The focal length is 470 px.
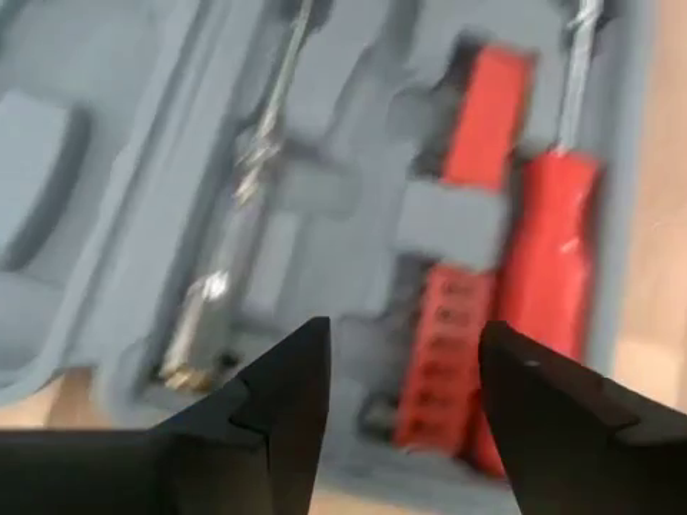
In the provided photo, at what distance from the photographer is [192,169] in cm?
12.2

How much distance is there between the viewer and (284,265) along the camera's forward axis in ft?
0.438

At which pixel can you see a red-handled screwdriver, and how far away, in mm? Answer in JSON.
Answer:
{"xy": [557, 215], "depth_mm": 129}

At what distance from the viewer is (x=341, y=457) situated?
12.0 cm

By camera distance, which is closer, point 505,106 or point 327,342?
point 327,342

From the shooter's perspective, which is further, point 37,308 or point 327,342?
point 37,308

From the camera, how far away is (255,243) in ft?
0.434

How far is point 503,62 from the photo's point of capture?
14.2cm

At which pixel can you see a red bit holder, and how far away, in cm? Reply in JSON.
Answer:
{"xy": [442, 344], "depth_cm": 12.5}

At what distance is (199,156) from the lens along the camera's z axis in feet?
0.405

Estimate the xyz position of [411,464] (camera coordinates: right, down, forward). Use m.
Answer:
(0.017, 0.053, 0.117)

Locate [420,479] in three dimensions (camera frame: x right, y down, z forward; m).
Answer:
(0.019, 0.056, 0.115)

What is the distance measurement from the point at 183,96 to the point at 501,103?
3.66 inches

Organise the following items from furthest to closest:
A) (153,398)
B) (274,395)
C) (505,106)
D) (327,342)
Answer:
(505,106), (153,398), (327,342), (274,395)

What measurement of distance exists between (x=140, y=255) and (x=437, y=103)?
0.098 metres

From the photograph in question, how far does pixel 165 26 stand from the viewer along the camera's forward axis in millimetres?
142

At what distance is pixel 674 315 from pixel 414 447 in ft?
0.336

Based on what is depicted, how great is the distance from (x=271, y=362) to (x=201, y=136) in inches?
2.88

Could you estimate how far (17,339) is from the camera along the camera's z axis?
12.7 centimetres
